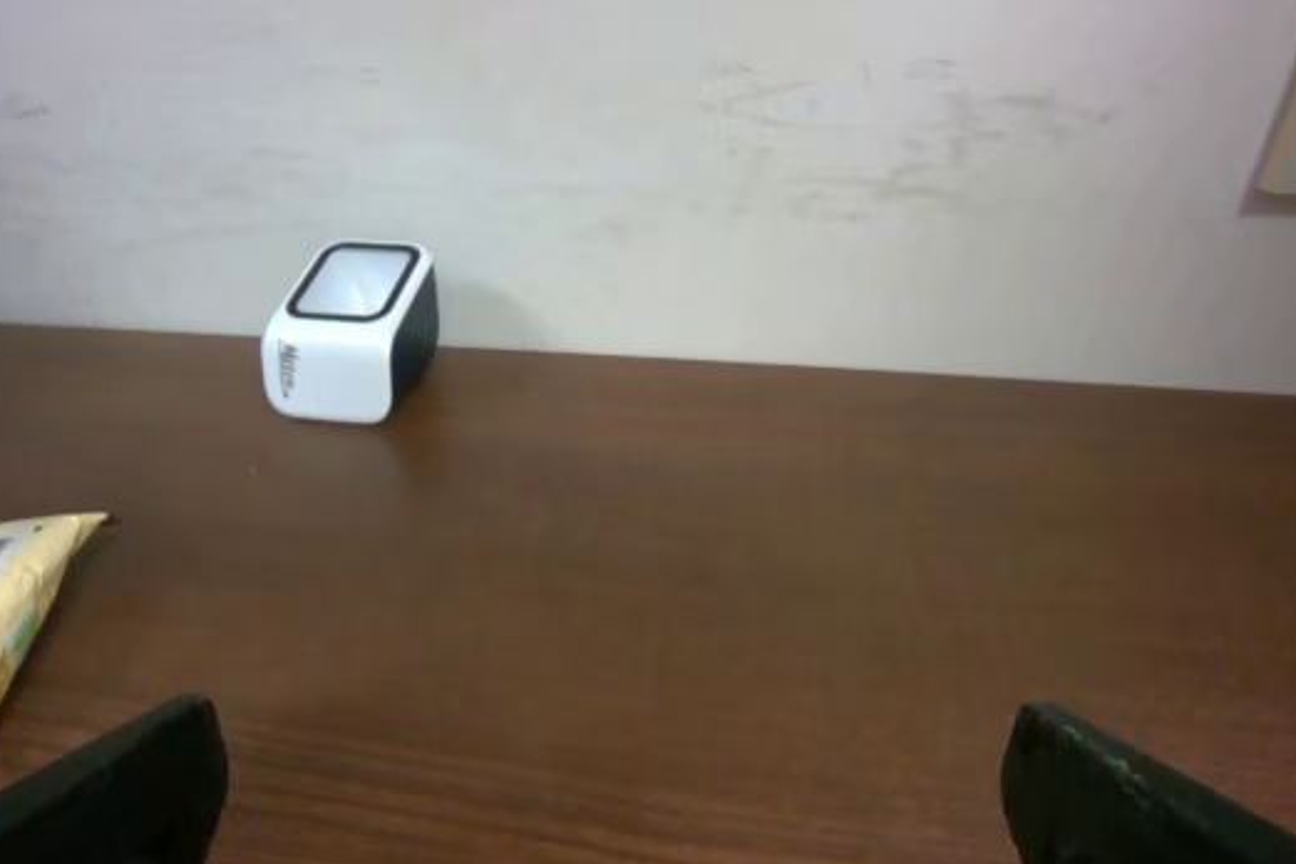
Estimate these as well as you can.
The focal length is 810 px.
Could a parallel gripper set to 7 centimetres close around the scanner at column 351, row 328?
nope
